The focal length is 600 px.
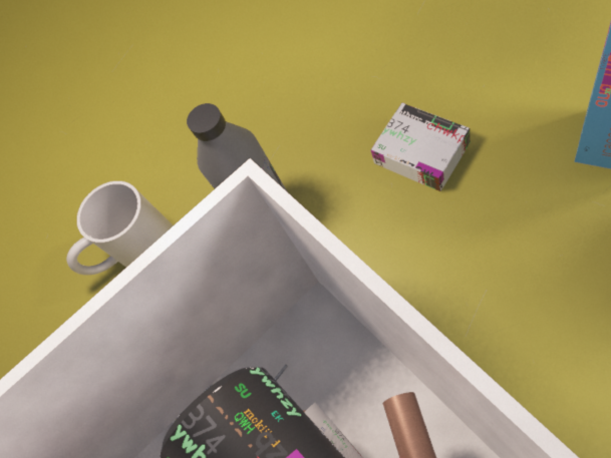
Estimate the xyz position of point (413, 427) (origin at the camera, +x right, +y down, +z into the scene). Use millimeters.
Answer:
(81, 149, 449)

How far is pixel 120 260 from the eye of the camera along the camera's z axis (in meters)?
0.653

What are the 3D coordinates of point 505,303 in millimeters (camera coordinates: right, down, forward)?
(191, 71, 567)

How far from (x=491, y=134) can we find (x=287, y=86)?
0.841ft

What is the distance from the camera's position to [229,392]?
38.6 cm

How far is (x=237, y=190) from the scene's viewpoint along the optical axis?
0.437 metres

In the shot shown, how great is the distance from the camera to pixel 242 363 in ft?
1.988

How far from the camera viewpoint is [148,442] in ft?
1.946

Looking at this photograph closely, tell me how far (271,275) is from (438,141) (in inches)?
9.09

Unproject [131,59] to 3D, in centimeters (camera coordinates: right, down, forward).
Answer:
(-23.4, -23.0, 83.7)

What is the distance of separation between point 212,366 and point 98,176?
0.312m

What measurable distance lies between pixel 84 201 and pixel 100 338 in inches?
9.37

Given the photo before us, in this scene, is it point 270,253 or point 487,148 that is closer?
point 270,253

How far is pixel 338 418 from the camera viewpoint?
55.9 cm

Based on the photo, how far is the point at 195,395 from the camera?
1.956 ft

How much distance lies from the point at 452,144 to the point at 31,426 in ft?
1.489

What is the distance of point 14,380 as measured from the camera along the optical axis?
0.410 metres

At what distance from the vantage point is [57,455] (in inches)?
19.64

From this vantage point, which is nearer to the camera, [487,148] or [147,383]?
[147,383]

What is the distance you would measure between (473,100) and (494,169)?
94mm
